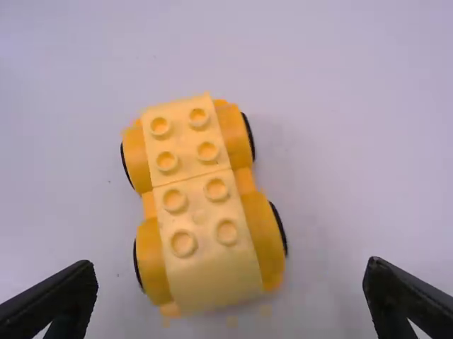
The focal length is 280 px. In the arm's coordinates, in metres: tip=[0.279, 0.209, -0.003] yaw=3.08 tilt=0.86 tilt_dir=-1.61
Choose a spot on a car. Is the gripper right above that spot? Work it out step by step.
Car: at (204, 233)
Going straight down, the gripper lands at: (229, 274)
Error right in the picture ~ -0.009 m
Error up in the picture ~ 0.013 m
Picture right, in the arm's axes = (cos(yaw), sin(yaw)) = (cos(3.08), sin(3.08)) = (-0.998, 0.062)
Picture up, in the arm's axes = (-sin(yaw), cos(yaw)) = (-0.062, -0.998)
Move = error right * picture right + error up * picture up = -0.009 * (-0.998, 0.062) + 0.013 * (-0.062, -0.998) = (0.008, -0.014) m
Target = tip + move = (0.279, 0.209) + (0.008, -0.014) = (0.287, 0.195) m
Length of the move = sqrt(0.008**2 + (-0.014)**2) = 0.016 m
Lined up (within 0.02 m)? 0.016 < 0.02, so yes
